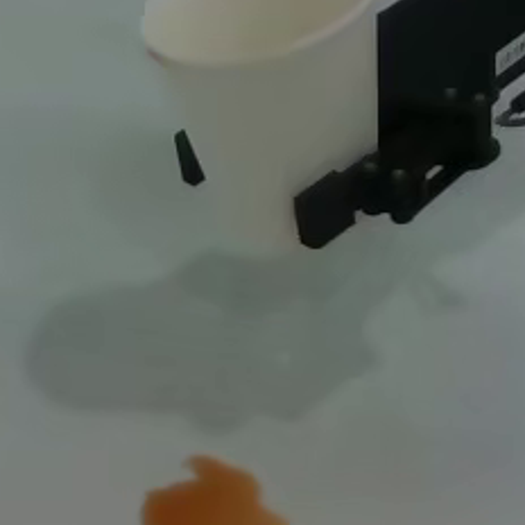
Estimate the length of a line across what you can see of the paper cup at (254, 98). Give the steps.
Physical size ≈ 6.4 cm
Edges: (184, 127), (375, 50)
Apparent size = √((375 − 184)² + (127 − 50)²) = 206 px
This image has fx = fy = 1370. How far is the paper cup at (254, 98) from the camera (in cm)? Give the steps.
Depth = focal length × physical size / apparent size = 1370 × 6.4 / 206 = 42.6 cm
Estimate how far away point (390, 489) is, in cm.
48.5
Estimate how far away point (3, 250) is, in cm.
59.0
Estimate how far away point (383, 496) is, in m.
0.483
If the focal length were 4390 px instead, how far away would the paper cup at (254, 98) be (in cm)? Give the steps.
Depth = focal length × physical size / apparent size = 4390 × 6.4 / 206 = 136.4 cm
